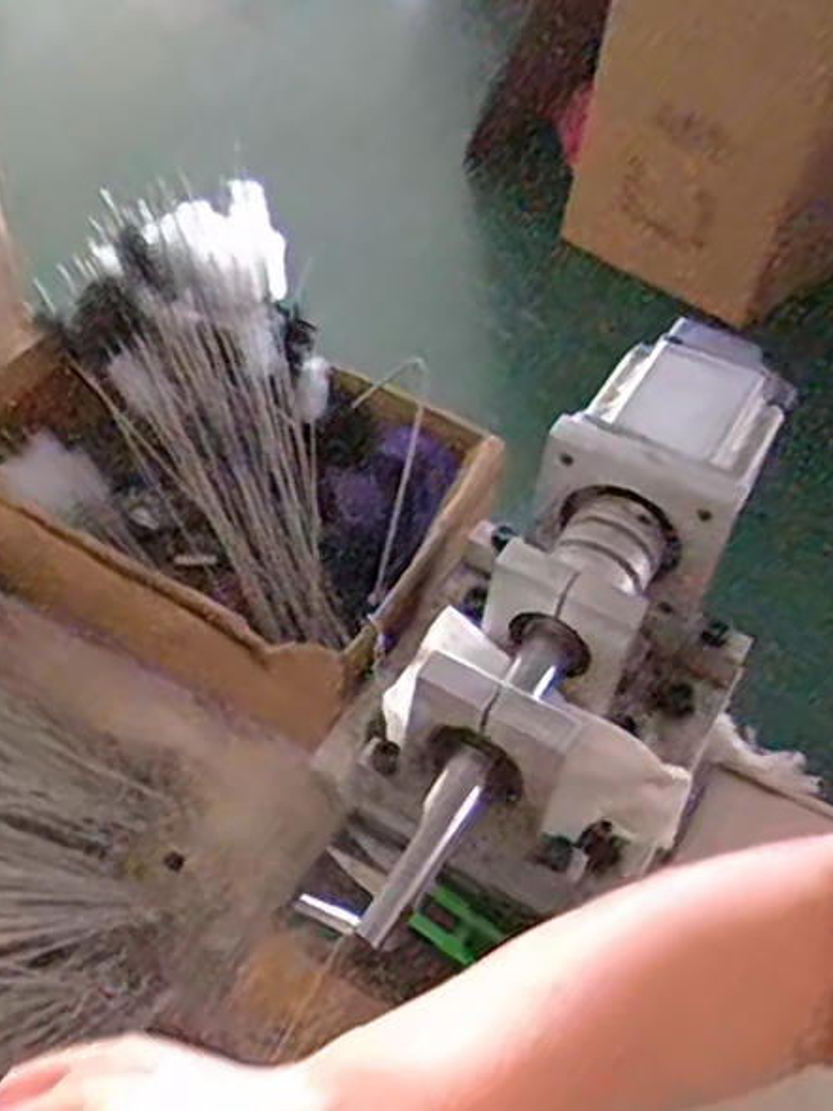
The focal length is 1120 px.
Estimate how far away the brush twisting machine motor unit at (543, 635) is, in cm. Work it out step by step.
Endpoints: (632, 350), (385, 943)
Physical size ≈ 28.2 cm
Size in the image = sqrt((632 - 385)^2 + (943 - 350)^2) = 642 px
Distance from the camera = focal length * physical size / size in the image = 1120 * 28.2 / 642 = 49.2 cm
